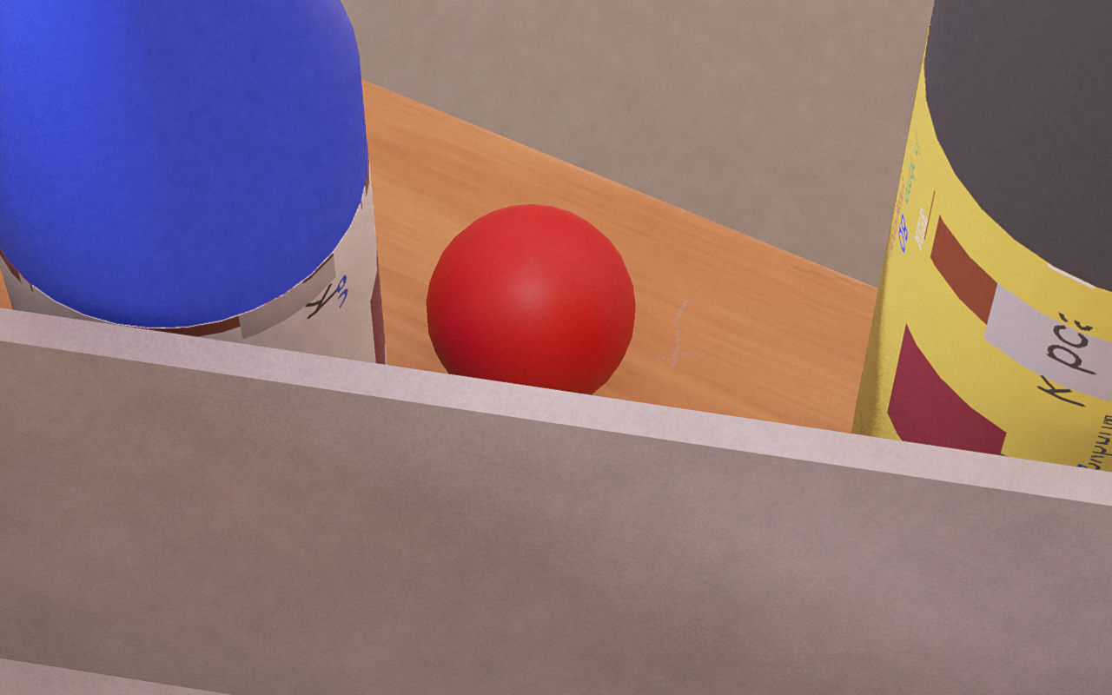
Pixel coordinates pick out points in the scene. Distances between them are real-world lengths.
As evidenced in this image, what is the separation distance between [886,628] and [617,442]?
0.211 ft

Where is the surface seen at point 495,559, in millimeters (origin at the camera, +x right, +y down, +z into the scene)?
(-10, 34, 449)

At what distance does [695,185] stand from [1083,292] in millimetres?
680

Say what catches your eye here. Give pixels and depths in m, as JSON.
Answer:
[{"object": "ball", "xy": [532, 301], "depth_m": 0.517}]

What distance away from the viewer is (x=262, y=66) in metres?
0.394

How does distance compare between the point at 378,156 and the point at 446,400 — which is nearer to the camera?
the point at 446,400

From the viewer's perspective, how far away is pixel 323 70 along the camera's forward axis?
0.406m

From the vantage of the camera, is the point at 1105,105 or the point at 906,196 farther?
the point at 906,196

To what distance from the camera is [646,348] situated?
21.87 inches

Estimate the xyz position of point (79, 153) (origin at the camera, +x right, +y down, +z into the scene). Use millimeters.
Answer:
(-67, -27, 394)

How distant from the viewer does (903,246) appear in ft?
1.408

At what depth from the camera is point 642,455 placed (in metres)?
0.412

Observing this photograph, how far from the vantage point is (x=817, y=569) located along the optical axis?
43.4 cm

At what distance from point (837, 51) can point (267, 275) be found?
56.7 cm

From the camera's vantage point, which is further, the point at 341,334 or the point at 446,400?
the point at 341,334

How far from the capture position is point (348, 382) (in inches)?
16.21

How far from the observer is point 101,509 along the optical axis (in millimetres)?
457

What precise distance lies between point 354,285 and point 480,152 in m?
0.139
